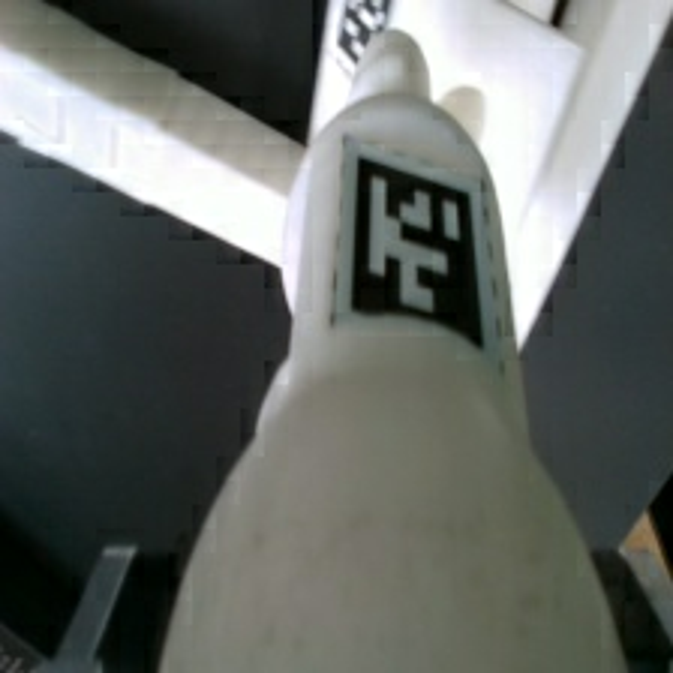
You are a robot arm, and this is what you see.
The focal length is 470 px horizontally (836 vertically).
As far as I can tell, point [602, 482] is 0.30 metres from the camera.
As far as I can tell, point [205, 184] is 0.19 metres from the camera.
As far as I can tell, point [488, 67] is 0.18 metres from the camera.
As far as I can tell, point [629, 310] is 0.26 metres from the camera.
As far as I can tell, point [620, 491] is 0.31 metres from the camera.
As far as I can tell, point [181, 485] is 0.30 metres from the camera.
The camera is separated from point [76, 298] by 0.25 metres.
